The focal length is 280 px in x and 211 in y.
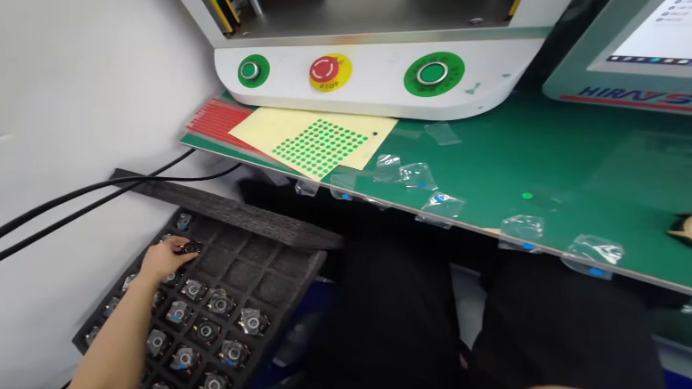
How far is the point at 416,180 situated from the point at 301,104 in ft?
0.719

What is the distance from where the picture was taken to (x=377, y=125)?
419 millimetres

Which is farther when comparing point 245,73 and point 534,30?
point 245,73

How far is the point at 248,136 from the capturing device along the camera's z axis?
1.438ft

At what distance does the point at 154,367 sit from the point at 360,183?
1.721 feet

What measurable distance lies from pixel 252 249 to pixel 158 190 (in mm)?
217

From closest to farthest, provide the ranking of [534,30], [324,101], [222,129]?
[534,30] < [324,101] < [222,129]

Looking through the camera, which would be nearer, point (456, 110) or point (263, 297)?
point (456, 110)

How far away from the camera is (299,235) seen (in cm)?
32.0

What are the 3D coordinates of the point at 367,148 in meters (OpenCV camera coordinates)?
(0.024, -0.079, 0.402)

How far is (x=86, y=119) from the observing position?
14.05 inches

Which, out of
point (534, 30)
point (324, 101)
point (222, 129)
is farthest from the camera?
point (222, 129)

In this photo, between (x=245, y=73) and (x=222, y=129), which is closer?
(x=245, y=73)

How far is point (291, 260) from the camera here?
48.8cm

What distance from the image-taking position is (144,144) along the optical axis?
0.444 metres

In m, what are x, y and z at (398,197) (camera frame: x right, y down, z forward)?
(0.057, 0.005, 0.363)

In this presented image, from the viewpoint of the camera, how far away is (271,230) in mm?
320

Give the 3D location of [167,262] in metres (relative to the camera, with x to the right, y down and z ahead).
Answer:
(-0.301, 0.155, 0.420)

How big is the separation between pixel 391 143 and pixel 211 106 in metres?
0.335

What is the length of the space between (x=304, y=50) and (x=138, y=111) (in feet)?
0.974

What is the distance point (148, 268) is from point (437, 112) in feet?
1.680

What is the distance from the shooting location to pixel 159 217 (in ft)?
1.777

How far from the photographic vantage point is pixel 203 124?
471 mm
